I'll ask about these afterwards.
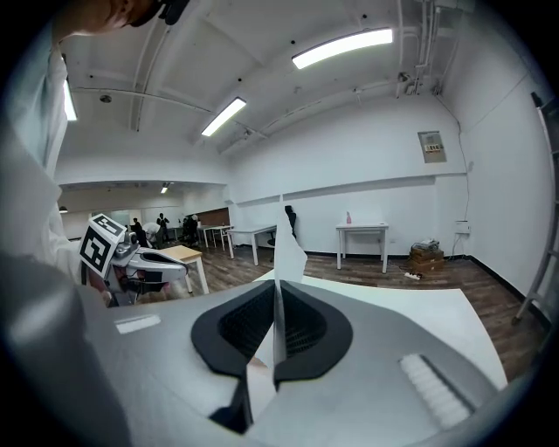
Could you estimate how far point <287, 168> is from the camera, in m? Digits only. 2.66
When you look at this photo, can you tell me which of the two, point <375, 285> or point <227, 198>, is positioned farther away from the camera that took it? point <227, 198>
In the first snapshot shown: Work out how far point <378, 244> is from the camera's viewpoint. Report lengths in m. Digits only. 1.91
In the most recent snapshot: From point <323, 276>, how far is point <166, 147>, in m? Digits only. 4.09
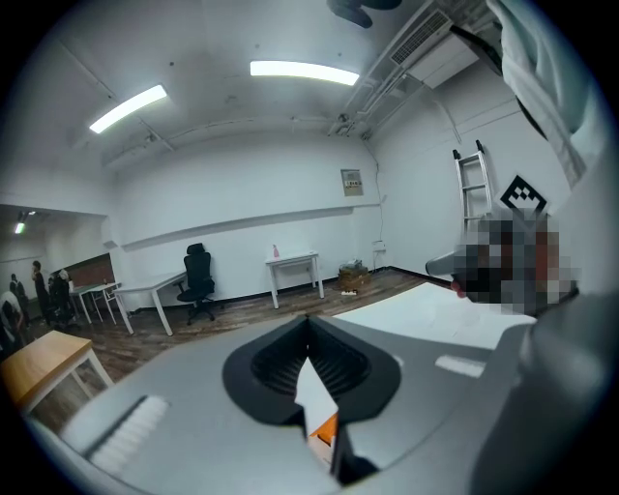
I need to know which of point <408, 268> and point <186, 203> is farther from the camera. point <408, 268>
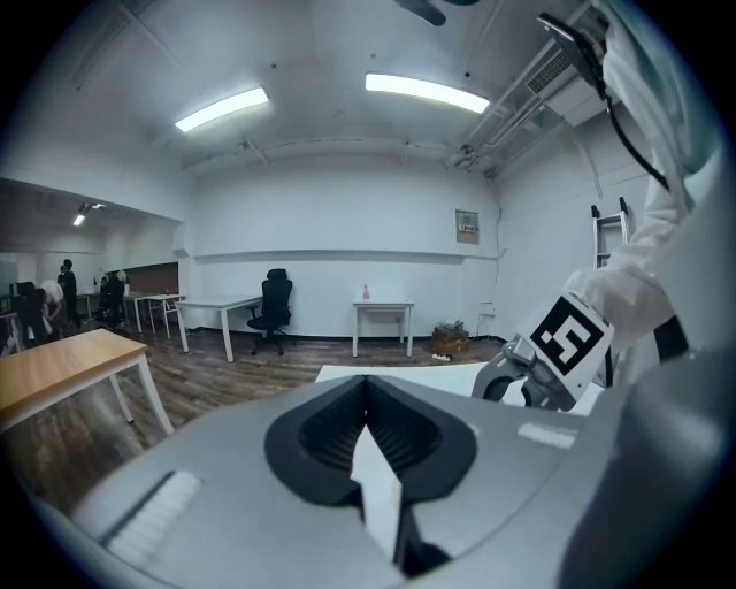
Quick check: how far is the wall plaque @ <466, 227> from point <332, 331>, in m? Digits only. 2.53
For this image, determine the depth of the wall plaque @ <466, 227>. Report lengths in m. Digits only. 2.28
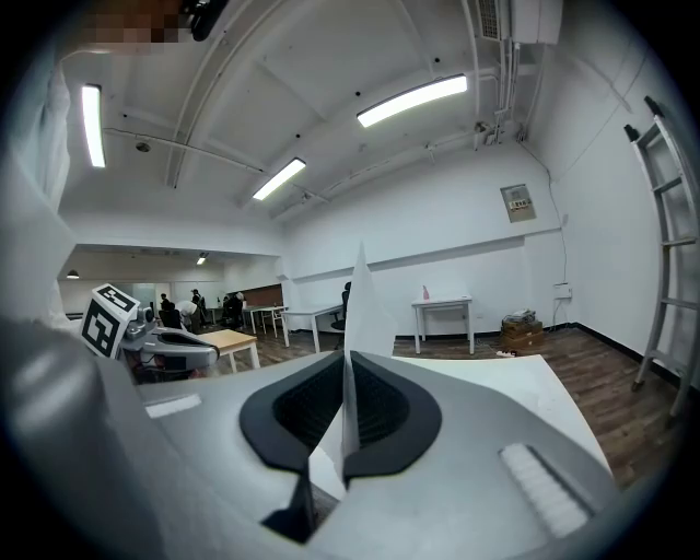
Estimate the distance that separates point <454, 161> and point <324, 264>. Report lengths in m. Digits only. 2.90
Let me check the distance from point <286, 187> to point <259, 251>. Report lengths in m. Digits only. 1.47
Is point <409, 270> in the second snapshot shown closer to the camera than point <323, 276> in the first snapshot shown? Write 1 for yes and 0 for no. 0
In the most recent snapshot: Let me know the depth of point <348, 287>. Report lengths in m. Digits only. 3.05
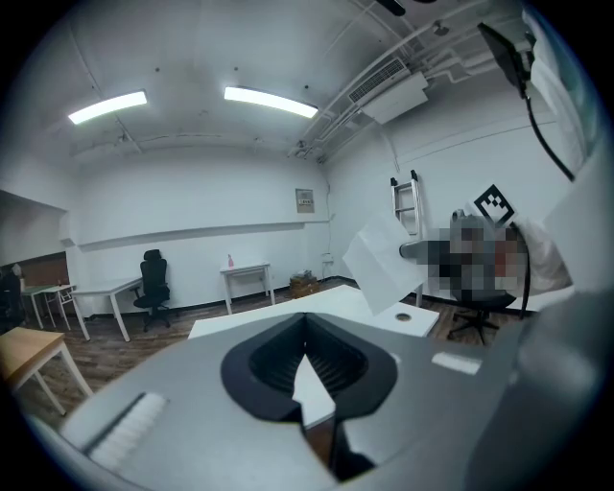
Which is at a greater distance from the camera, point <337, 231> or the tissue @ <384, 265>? point <337, 231>
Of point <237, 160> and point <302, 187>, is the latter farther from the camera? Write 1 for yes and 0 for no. 1
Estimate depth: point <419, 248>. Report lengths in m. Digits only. 0.19
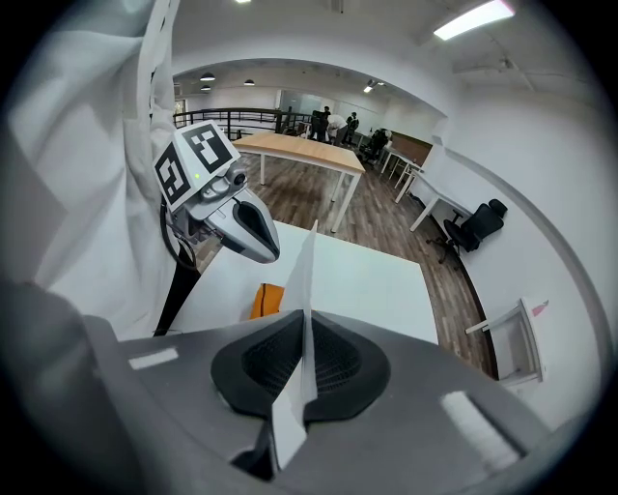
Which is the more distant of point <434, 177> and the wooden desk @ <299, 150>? point <434, 177>
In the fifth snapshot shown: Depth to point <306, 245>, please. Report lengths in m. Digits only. 2.96
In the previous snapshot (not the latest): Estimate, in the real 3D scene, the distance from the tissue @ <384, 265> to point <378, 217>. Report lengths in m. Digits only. 0.09
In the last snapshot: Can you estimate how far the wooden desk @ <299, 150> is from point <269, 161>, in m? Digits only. 1.94
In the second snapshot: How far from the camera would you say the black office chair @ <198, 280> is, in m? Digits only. 1.95
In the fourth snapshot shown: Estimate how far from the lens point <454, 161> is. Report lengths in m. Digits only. 1.93
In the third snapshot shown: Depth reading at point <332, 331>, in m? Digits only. 2.53
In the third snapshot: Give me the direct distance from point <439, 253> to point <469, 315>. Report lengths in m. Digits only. 1.08
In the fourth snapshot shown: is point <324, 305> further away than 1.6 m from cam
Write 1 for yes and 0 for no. 1
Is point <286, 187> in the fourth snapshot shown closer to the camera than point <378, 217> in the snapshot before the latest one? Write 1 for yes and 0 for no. 0
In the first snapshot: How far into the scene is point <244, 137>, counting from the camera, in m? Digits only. 2.70
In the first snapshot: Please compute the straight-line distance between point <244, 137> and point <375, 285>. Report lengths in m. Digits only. 3.61
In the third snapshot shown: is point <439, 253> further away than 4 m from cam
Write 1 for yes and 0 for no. 0
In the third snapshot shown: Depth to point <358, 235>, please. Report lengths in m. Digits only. 2.30
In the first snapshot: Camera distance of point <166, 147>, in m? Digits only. 2.25
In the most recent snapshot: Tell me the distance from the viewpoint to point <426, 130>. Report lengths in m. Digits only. 2.42
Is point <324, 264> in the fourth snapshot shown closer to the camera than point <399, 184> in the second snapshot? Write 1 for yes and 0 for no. 0
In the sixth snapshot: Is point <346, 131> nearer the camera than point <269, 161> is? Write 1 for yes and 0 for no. 0
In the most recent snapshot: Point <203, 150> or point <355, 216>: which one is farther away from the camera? point <355, 216>
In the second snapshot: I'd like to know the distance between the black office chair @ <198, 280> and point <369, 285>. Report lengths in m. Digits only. 2.71
